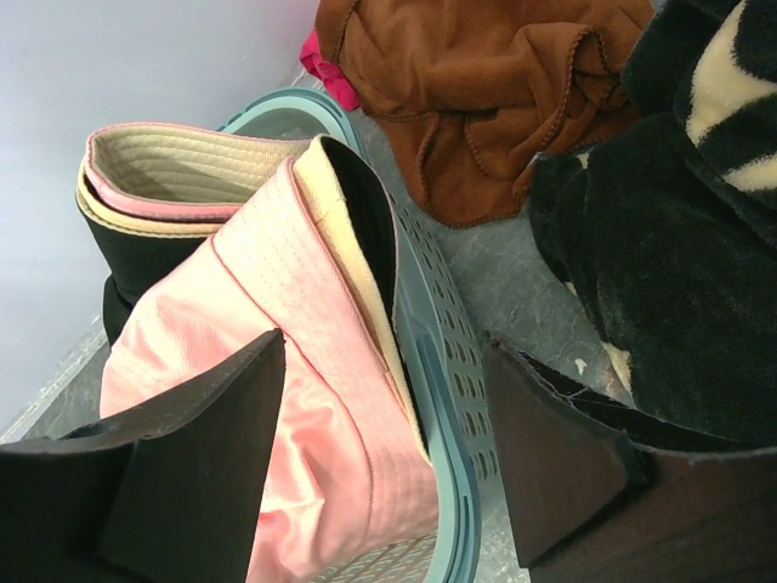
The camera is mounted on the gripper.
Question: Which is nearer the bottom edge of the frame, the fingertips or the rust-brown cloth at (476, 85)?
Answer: The fingertips

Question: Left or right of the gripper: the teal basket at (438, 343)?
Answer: right

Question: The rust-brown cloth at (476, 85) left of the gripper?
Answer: No

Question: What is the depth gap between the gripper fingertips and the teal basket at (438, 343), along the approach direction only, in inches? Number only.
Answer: 1.4

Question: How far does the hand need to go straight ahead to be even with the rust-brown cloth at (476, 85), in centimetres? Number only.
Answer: 25.4

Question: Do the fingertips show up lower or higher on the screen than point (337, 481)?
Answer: Higher

